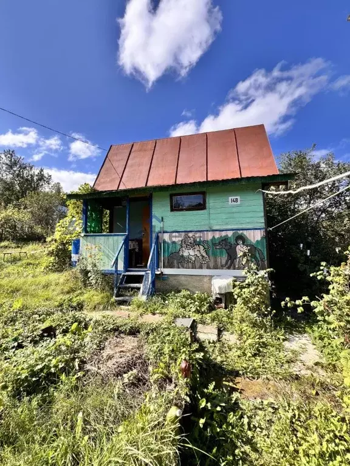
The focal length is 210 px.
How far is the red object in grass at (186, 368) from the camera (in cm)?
252.7
